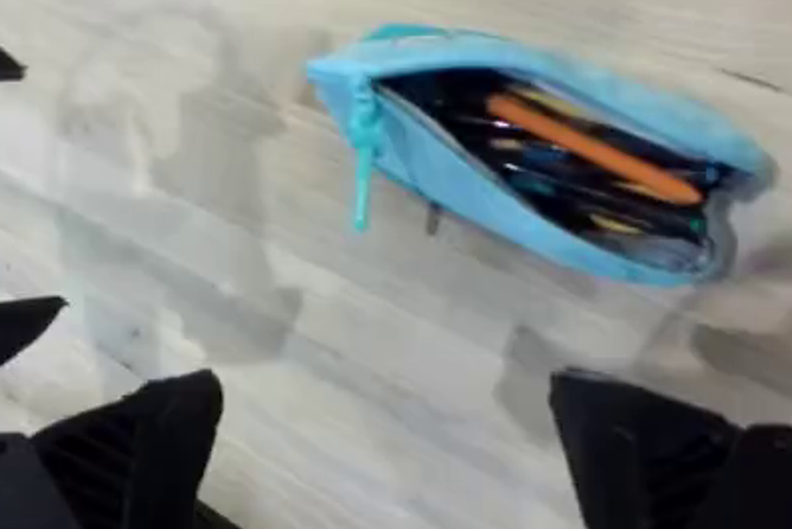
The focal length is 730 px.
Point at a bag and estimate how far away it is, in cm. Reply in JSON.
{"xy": [531, 212], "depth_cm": 31.7}
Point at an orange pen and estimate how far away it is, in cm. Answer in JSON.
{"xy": [619, 160], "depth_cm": 34.5}
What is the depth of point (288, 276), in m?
0.486
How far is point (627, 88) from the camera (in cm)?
30.8
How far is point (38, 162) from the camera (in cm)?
58.0
